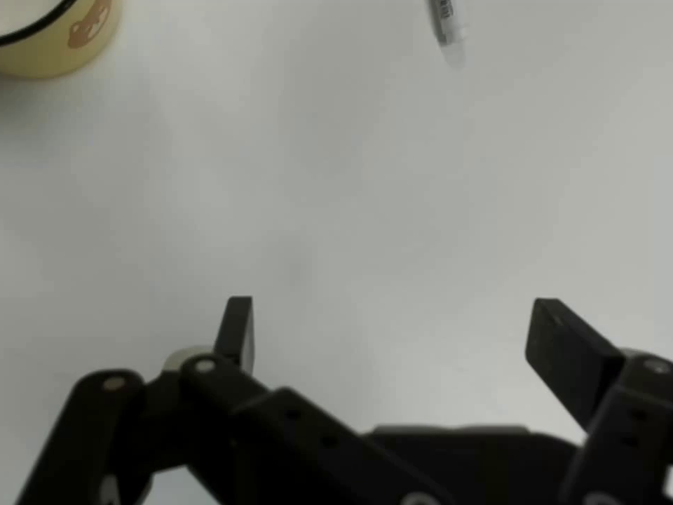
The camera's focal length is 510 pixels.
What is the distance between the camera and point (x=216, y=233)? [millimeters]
about 272 mm
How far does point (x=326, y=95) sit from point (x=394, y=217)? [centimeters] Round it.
about 8 cm
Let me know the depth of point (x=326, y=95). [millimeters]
about 275 mm
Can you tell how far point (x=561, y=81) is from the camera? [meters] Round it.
about 0.31 m
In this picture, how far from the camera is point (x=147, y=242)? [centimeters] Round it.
about 26 cm
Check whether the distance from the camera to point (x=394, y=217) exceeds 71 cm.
no
